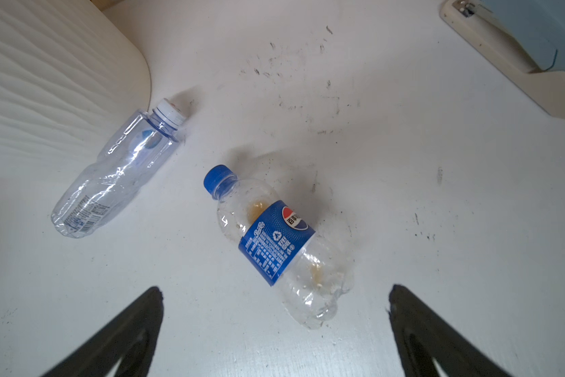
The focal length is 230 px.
Compute the lateral displacement of the white cap from the center of the fingertips.
[a] right: 124 mm
[b] left: 124 mm

b

How far sideways must you move the gripper to be aligned with the blue-capped bottle at (294,258)? A rough figure will do.

right: 15 mm

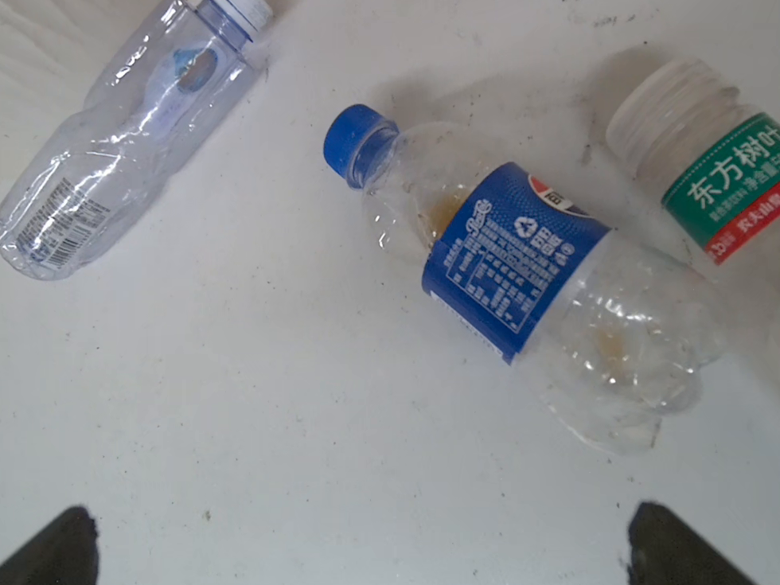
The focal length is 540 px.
Compute the lateral displacement of the blue-capped bottle at (586,307) from the center of the fingertips.
[a] right: 69 mm
[b] left: 69 mm

a

How far sideways must you move the gripper to be aligned with the Pocari Sweat bottle at (178,75)?
[a] right: 91 mm
[b] left: 91 mm

b

